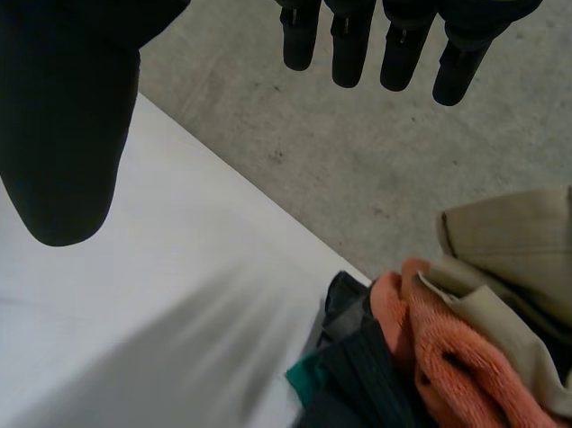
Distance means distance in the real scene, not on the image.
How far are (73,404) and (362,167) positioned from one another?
1.784ft

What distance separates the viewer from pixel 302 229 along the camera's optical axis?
2.121ft

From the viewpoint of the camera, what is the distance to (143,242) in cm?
31.8

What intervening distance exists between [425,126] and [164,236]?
46.1 centimetres

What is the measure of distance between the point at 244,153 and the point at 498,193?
448 millimetres

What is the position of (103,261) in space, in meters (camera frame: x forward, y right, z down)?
(0.268, -0.139, 0.036)

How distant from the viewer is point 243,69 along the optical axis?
0.65 m

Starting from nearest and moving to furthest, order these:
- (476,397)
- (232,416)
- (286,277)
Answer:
1. (476,397)
2. (232,416)
3. (286,277)

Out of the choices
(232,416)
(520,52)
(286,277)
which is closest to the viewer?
(232,416)

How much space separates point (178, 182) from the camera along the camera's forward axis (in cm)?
47.2

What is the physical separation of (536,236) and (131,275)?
281 mm

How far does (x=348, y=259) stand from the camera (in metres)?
0.67

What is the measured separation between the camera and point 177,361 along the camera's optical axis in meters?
0.24

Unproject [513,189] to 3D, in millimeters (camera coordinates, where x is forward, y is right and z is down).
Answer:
(575, 371, -40)

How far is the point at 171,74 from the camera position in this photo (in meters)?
0.69

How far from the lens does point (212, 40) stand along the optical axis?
0.66 m

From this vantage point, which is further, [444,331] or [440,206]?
[440,206]

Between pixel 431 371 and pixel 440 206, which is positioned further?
pixel 440 206

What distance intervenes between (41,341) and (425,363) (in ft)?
0.70

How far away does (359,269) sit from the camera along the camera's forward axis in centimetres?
66.4

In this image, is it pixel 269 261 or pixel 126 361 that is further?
pixel 269 261

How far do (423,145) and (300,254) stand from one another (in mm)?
281

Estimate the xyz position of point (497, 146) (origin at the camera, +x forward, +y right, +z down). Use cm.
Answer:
(57.0, 34.1, -11.0)
